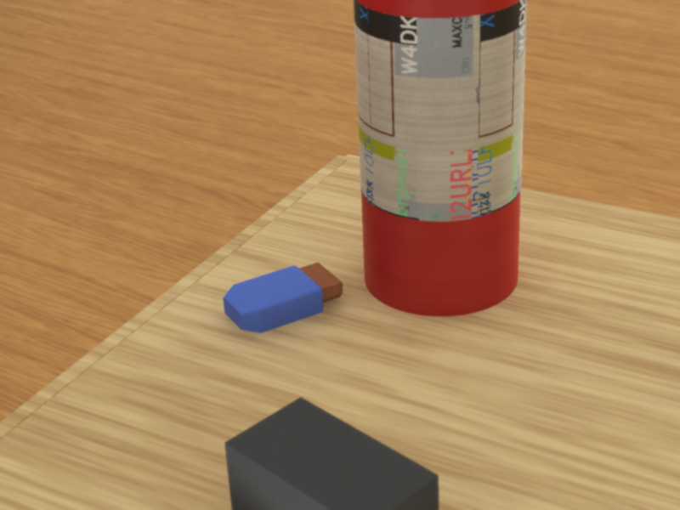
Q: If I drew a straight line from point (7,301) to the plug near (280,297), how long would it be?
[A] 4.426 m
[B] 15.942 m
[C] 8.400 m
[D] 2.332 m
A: [D]
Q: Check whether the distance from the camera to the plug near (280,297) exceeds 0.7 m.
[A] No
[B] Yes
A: [A]
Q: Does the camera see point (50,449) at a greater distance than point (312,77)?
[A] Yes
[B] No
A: [B]
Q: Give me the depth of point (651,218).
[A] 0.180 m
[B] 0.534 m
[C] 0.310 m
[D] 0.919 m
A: [B]
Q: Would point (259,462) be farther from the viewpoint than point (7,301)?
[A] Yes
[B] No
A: [B]
